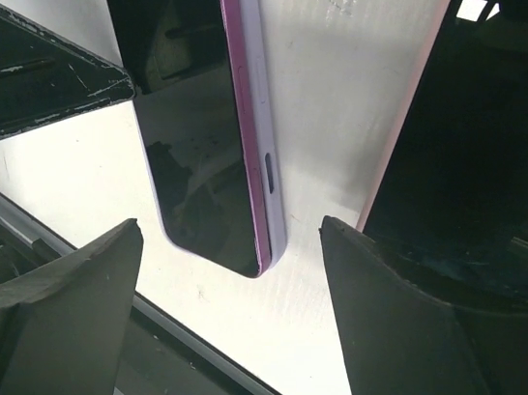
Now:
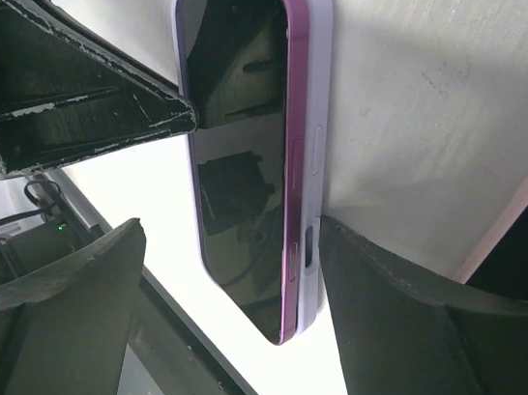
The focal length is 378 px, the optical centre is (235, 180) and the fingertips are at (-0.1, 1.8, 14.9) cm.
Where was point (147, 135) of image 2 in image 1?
[87, 104]
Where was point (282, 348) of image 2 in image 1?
[259, 286]
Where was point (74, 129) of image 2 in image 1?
[11, 104]
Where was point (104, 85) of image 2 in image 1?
[38, 56]
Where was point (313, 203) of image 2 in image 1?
[266, 131]
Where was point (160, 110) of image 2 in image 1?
[97, 79]
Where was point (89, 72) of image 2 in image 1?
[21, 43]
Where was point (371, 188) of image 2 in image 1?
[307, 109]
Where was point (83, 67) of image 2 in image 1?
[14, 37]
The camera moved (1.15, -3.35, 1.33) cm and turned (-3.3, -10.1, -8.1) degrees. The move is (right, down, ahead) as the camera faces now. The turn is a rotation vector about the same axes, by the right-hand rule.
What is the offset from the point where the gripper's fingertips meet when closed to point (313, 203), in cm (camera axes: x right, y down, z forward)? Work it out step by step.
Match in image 1: (266, 131)
Lens distortion: small
With the camera's turn undone = (266, 131) rotated by (3.3, 10.1, 8.1) degrees = (344, 117)
Shift in y = 117 − 203 = -86 px
Pixels from centre = 117 − 180 = -63 px
Depth = (focal length × move down − pixels from centre × move ahead) / shift = (378 × (-3.35) − (-63) × 1.33) / (-86) = (-1266.3 − (-83.79)) / (-86) = -1182.51 / (-86) = 13.8 cm
Right of the camera = (x − centre x) × depth / focal length = (313 − 235) × 13.8 / 378 = 2.8 cm
Down from the camera = (y − centre y) × depth / focal length = (203 − 180) × 13.8 / 378 = 0.8 cm
Offset = (right, down, depth) − fingertips = (2.8, 0.8, 13.8) − (-0.1, 1.8, 14.9) = (2.9, -1.0, -1.1) cm
If I closed now, would that point be between the fingertips? maybe
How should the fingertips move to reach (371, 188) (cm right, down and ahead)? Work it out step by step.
Match in image 1: (307, 109)
Lens distortion: small
With the camera's turn undone = (307, 109) rotated by (3.3, 10.1, 8.1) degrees = (392, 98)
Shift in y = 98 − 188 = -90 px
Pixels from centre = 98 − 180 = -82 px
Depth = (focal length × move down − pixels from centre × move ahead) / shift = (378 × (-3.35) − (-82) × 1.33) / (-90) = (-1266.3 − (-109.06)) / (-90) = -1157.24 / (-90) = 12.9 cm
Right of the camera = (x − centre x) × depth / focal length = (371 − 235) × 12.9 / 378 = 4.6 cm
Down from the camera = (y − centre y) × depth / focal length = (188 − 180) × 12.9 / 378 = 0.3 cm
Offset = (right, down, depth) − fingertips = (4.6, 0.3, 12.9) − (-0.1, 1.8, 14.9) = (4.7, -1.5, -2.0) cm
If I closed now, would that point be between the fingertips? no
